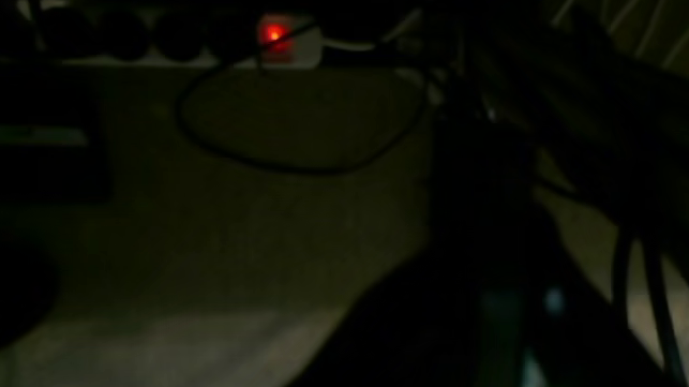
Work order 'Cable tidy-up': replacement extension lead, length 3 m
Operator: How far into the scene is pixel [299, 235], counting from the camera, in millimetres? No need to be exact.
Robot: approx. 751 mm
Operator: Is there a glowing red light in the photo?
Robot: Yes, a red light is glowing near the top.
Operator: What's the z-distance of pixel [295, 173] from the camera, in millimetres? No need to be exact.
Robot: approx. 721 mm
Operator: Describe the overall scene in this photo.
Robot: The photo shows a very dark, dim area with a dull, brownish-grey surface and several dark cables. A power strip with a glowing red switch runs along the top left, and large dark shapes fill much of the right side and the bottom centre.
Operator: Say which is more distant from the camera: pixel [188, 79] or pixel [57, 341].
Robot: pixel [57, 341]
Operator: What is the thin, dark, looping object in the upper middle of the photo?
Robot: It is a cable.
Operator: Range to the power strip at [111, 43], in millimetres? No need to be exact.
Robot: approx. 543 mm
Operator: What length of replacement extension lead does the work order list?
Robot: 3 m
